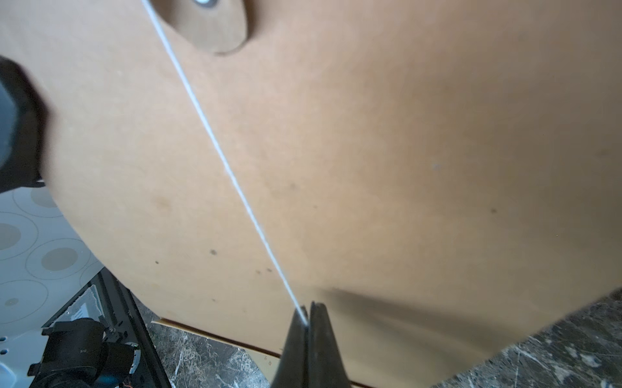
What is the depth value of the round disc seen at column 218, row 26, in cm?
4.8 cm, roughly.
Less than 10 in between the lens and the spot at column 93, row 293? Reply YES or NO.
NO
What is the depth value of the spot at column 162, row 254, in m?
0.129 m.
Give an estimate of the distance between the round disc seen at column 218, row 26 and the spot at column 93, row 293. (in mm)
About 794 mm apart.
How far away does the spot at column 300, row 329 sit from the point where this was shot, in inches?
Around 3.1 in.
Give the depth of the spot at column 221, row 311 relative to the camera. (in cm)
The camera is 15.4 cm from the spot at column 221, row 311.
